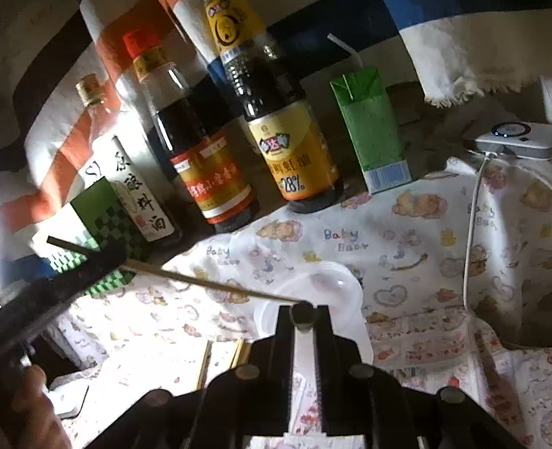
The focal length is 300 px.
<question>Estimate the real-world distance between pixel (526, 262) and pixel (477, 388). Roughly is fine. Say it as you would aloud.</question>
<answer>Fourteen centimetres.</answer>
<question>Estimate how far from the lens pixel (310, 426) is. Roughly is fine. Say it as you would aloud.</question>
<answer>Twenty-three centimetres.</answer>
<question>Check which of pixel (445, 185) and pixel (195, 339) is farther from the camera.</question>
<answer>Pixel (195, 339).</answer>
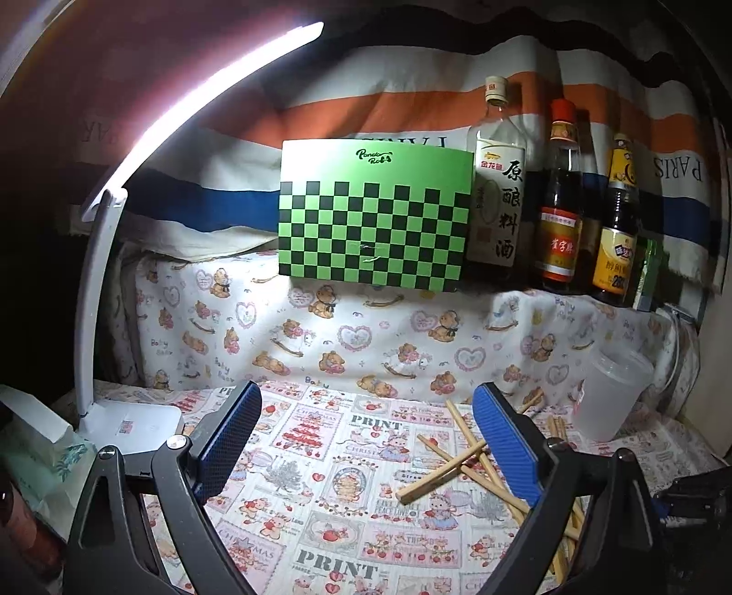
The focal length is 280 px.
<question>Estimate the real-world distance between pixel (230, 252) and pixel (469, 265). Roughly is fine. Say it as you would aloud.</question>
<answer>Twenty-nine centimetres.</answer>
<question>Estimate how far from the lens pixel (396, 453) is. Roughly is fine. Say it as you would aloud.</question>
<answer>Twenty-four centimetres.</answer>
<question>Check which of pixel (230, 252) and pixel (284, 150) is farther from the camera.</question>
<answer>Pixel (230, 252).</answer>
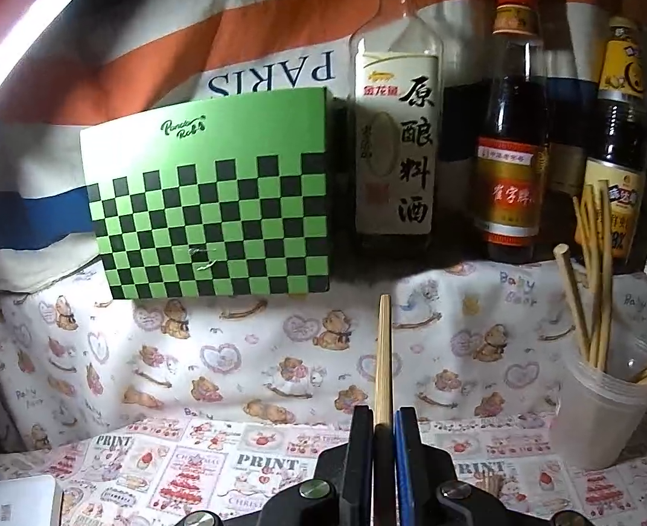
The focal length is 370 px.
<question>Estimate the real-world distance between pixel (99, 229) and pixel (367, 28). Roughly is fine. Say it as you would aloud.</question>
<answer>Twenty-four centimetres.</answer>
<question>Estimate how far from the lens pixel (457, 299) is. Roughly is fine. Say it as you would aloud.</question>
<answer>Twenty-seven centimetres.</answer>
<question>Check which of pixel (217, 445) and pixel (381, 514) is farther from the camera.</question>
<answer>Pixel (217, 445).</answer>
